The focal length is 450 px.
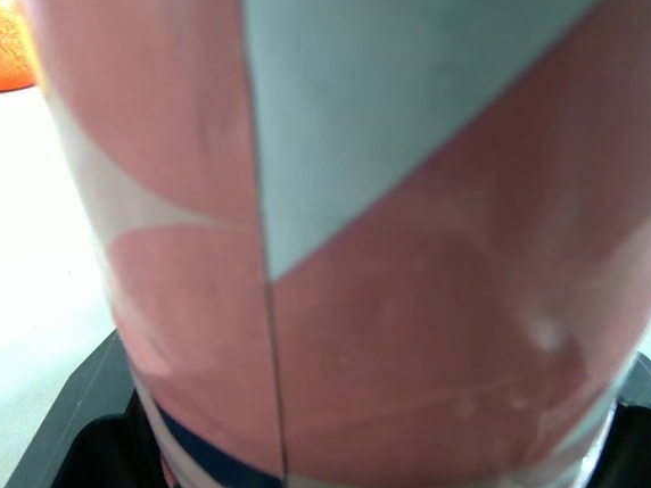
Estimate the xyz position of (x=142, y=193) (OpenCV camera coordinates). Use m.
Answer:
(-0.022, -0.006, 0.054)

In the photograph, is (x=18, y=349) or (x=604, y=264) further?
(x=18, y=349)

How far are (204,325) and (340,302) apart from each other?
0.02 meters

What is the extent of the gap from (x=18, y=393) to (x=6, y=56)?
0.868ft

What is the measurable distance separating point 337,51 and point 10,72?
1.073 feet

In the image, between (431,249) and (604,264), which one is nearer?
(431,249)

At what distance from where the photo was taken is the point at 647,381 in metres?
0.07

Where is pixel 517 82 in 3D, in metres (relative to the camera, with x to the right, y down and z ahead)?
(0.021, -0.018, 0.048)

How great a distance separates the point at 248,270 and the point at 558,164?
38mm

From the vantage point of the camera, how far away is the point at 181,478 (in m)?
0.07

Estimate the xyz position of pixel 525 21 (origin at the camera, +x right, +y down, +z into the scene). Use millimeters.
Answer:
(21, -23, 46)

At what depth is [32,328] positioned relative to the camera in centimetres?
12.4

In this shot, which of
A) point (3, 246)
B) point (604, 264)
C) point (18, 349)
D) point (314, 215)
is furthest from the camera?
point (3, 246)

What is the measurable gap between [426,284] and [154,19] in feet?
0.14

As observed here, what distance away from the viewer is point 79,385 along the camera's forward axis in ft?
0.23

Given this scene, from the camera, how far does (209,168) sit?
0.166 ft

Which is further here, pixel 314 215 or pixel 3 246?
pixel 3 246

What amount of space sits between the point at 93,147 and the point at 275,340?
0.111 ft

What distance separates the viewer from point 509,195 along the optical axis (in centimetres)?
5.0

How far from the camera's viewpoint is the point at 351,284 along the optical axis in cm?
5.0

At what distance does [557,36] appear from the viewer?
0.05 m

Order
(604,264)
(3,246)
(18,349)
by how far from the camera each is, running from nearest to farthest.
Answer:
(604,264)
(18,349)
(3,246)

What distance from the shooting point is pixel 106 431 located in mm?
63
